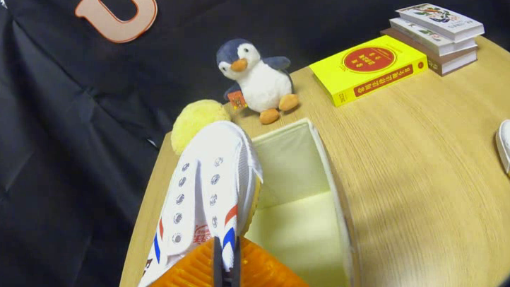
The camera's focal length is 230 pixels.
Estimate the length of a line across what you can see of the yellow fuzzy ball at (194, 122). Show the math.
Physical size ≈ 15.1 cm
Edge pixels: (171, 138), (221, 104)
Size in the image = √((221 − 171)² + (138 − 104)²) = 60 px
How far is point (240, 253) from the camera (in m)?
0.116
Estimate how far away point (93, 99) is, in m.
0.870
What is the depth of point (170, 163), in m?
0.632
